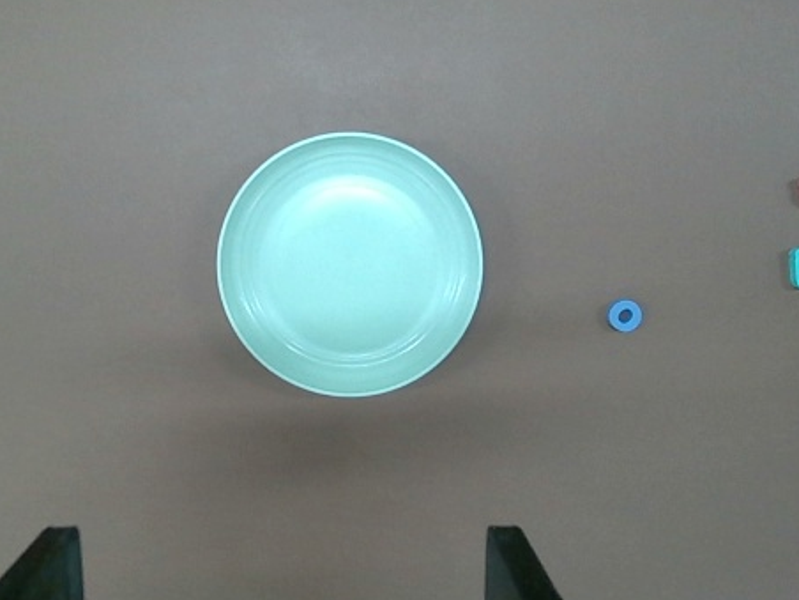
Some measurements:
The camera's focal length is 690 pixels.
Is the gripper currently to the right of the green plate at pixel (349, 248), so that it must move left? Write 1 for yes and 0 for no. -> 0
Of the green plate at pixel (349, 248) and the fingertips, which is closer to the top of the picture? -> The green plate at pixel (349, 248) is nearer the top of the picture than the fingertips.
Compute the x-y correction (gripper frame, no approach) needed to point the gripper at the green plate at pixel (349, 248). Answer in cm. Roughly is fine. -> Move the gripper 3 cm to the right and 6 cm up.
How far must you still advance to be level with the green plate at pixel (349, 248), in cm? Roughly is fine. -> About 37 cm, forward only.
